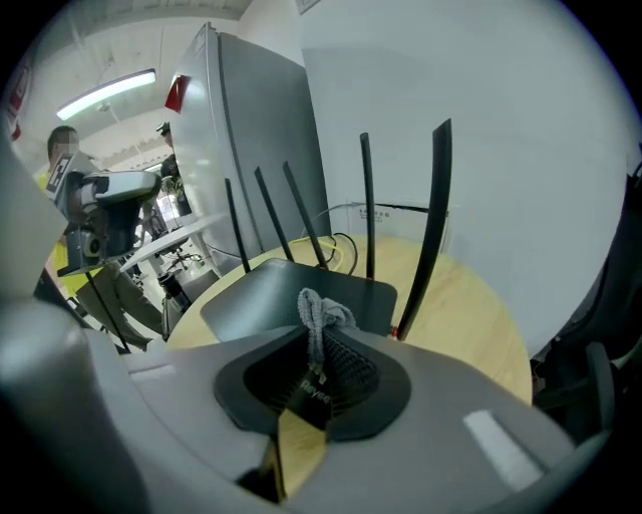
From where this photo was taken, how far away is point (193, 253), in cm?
It's about 222.9cm away.
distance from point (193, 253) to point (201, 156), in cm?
Looks like 267.2cm.
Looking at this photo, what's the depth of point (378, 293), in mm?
171mm from the camera.
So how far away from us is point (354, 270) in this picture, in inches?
Close to 11.3in.
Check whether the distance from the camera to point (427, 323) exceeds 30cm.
No
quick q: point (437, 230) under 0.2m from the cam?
Yes
